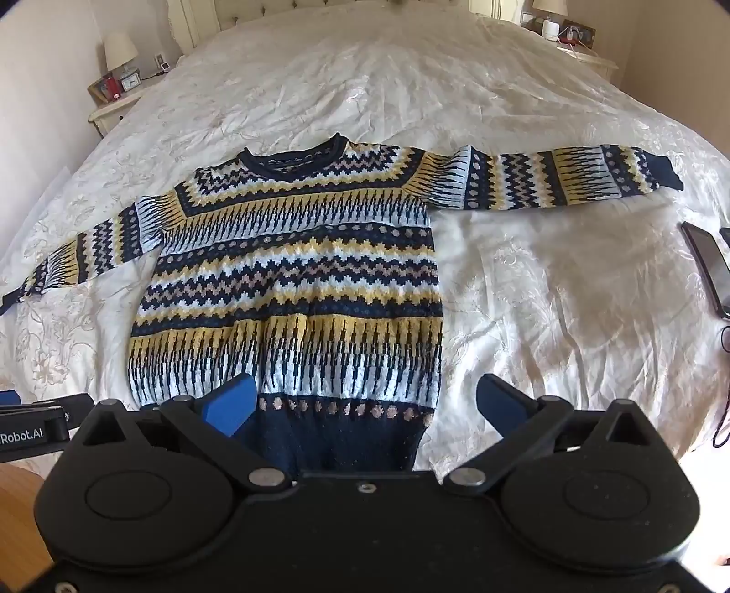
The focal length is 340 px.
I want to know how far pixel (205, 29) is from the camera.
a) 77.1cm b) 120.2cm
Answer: b
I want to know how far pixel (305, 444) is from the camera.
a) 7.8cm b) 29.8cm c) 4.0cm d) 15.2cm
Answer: b
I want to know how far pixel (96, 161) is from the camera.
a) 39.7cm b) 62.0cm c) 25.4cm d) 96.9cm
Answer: b
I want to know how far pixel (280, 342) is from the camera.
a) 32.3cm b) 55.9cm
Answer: a
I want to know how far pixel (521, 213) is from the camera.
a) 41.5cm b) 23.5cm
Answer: a
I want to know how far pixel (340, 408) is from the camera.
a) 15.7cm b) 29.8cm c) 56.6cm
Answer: b
